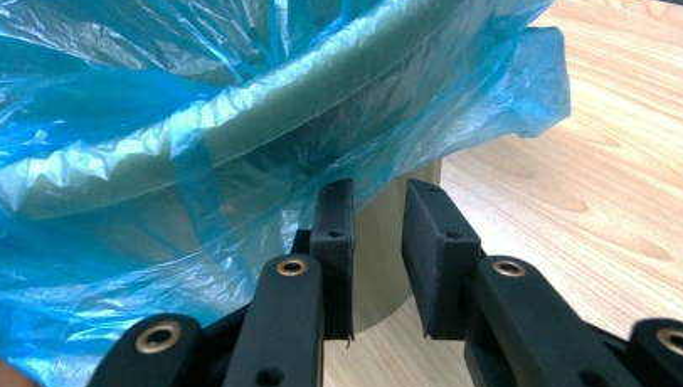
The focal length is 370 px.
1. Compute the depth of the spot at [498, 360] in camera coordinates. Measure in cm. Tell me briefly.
The spot at [498, 360] is at a depth of 6.5 cm.
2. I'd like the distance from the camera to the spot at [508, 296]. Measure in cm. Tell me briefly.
In this image, the depth of the spot at [508, 296] is roughly 6.1 cm.
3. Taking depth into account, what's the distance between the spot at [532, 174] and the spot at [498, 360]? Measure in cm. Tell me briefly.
The estimated distance from the spot at [498, 360] to the spot at [532, 174] is 24.3 cm.
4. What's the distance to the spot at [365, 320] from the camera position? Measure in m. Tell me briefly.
The depth of the spot at [365, 320] is 0.222 m.
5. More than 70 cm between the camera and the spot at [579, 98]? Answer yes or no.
no
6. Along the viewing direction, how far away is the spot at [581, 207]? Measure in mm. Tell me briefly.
The spot at [581, 207] has a depth from the camera of 248 mm.
